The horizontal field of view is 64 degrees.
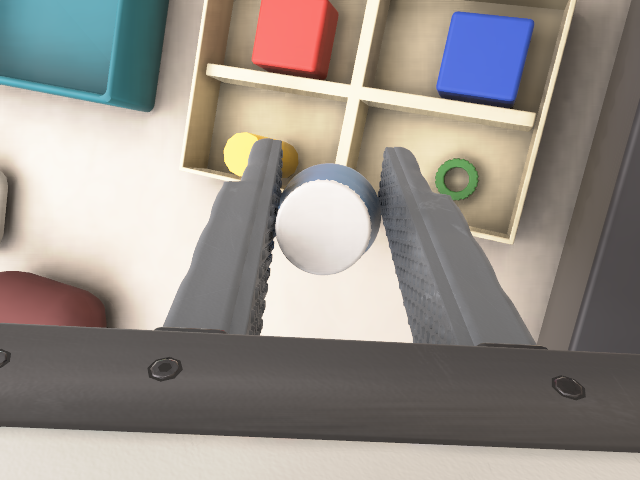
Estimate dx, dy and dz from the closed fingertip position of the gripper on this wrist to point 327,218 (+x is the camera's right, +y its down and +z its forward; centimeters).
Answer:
(-0.3, 2.2, -7.1)

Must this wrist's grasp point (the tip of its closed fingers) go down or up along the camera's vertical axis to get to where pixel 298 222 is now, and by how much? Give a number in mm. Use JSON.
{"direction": "down", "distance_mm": 23}

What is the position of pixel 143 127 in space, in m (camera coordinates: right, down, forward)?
(-0.136, -0.087, 0.392)

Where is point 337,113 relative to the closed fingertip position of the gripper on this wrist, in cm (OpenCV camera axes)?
(0.7, -5.7, 13.5)

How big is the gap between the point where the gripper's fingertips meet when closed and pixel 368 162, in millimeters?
137

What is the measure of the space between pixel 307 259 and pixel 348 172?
0.206 feet

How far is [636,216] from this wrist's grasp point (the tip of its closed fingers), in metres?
0.132

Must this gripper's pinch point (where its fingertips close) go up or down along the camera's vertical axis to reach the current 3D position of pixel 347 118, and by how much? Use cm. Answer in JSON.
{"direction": "up", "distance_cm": 4.7}

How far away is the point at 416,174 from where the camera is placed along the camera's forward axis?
0.576 feet

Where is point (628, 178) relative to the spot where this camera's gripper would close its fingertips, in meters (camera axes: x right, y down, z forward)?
(0.127, 0.002, 0.010)

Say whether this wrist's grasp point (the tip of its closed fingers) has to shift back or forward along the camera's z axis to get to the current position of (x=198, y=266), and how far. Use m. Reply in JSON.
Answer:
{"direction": "back", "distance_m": 0.091}

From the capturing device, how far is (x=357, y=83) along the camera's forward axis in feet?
1.019

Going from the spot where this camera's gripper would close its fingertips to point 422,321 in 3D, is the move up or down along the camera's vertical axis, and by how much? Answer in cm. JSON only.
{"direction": "down", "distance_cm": 4.8}

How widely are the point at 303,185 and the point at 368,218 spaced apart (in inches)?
0.76

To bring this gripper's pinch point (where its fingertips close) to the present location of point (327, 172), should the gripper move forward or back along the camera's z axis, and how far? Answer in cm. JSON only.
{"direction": "back", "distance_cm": 2.5}

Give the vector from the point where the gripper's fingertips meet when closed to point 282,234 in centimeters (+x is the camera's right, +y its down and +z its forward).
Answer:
(-1.5, 2.6, -7.0)

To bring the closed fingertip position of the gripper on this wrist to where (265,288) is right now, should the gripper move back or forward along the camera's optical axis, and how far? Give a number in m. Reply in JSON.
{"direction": "back", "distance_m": 0.068}

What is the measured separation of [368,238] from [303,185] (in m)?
0.022

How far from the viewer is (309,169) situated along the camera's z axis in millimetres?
195

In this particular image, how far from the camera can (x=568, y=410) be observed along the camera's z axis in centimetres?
7.1
